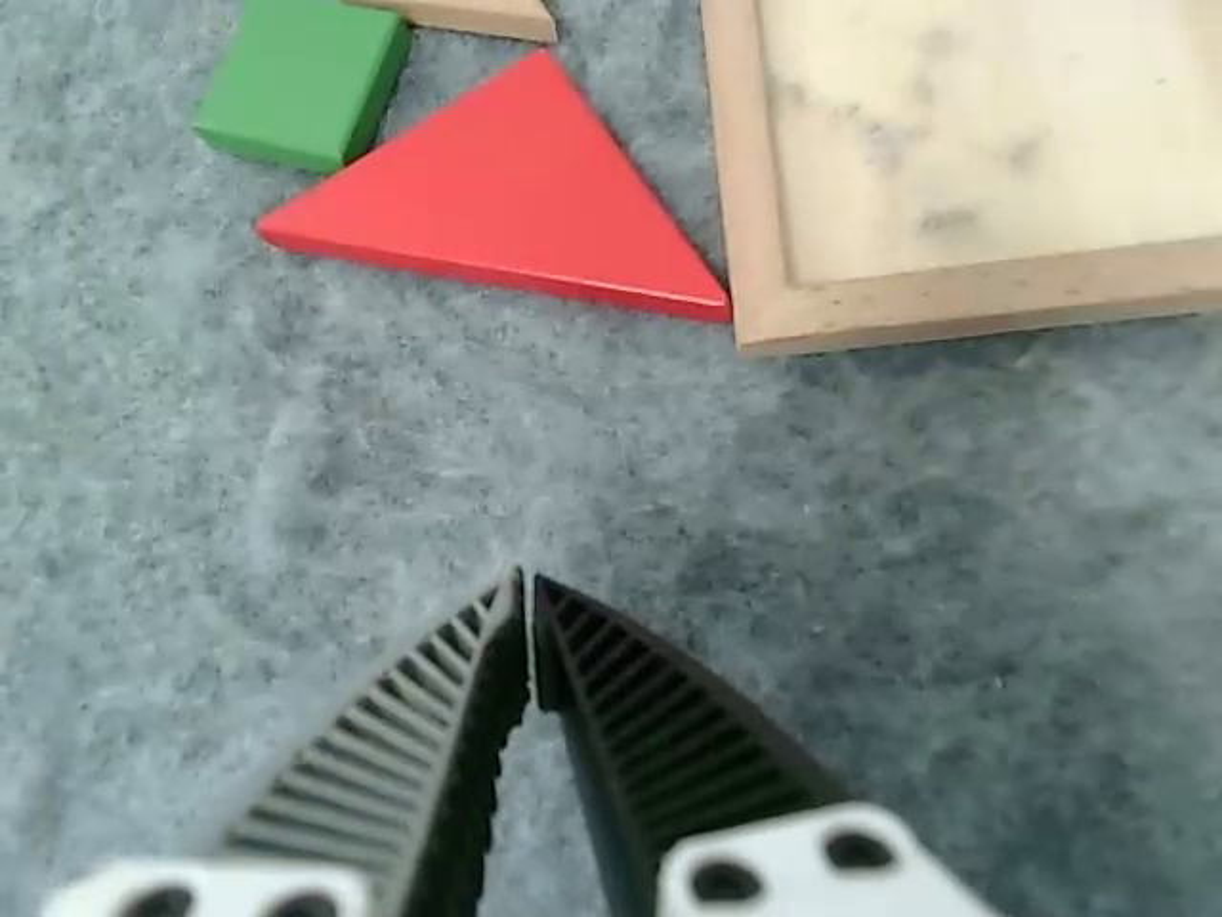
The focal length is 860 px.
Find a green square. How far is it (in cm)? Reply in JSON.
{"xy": [302, 85], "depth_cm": 16.7}
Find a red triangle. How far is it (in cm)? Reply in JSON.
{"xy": [510, 190], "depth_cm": 16.2}
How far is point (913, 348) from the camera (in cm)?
14.9
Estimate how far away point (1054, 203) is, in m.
0.15
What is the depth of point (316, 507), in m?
0.16
